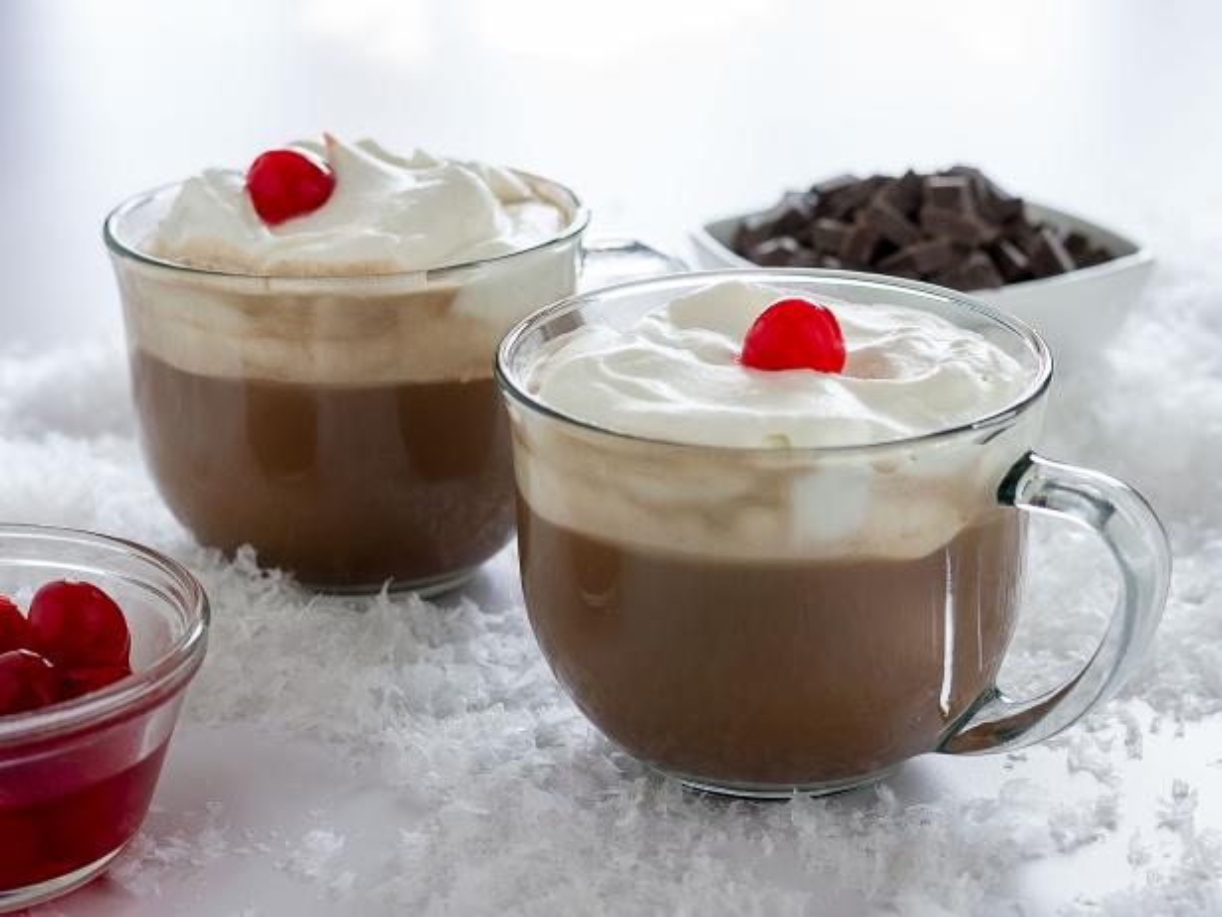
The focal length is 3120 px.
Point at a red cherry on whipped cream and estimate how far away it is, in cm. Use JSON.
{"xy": [794, 338], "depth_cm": 56.8}
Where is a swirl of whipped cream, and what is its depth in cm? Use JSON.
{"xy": [776, 403], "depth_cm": 55.4}
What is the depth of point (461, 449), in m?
0.656
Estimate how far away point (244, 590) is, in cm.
65.9
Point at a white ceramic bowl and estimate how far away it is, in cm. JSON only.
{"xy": [1032, 302], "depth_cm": 80.0}
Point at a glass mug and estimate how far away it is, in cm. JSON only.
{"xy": [806, 568], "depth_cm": 54.9}
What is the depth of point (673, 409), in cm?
55.3
